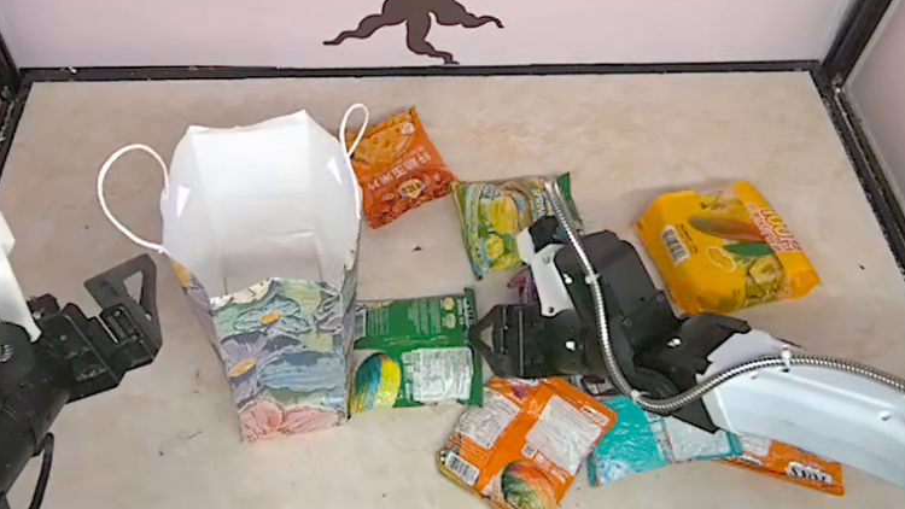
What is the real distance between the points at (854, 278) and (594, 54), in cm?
45.7
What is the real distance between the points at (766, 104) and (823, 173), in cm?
13.0
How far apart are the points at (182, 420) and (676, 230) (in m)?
0.580
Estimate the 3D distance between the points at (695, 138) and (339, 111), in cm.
48.3
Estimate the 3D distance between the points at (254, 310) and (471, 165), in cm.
47.0
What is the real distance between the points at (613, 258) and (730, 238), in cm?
37.5
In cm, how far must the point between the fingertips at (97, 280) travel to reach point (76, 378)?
10.3
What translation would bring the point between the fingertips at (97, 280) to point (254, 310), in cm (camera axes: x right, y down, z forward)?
11.0, 3.4, 6.4
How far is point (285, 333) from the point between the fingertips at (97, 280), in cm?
18.1
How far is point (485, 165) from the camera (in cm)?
113.2
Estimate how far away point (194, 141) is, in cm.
82.7
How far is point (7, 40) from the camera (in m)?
1.221
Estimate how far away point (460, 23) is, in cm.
122.8
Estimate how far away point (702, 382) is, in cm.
62.0
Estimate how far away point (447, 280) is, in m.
1.018
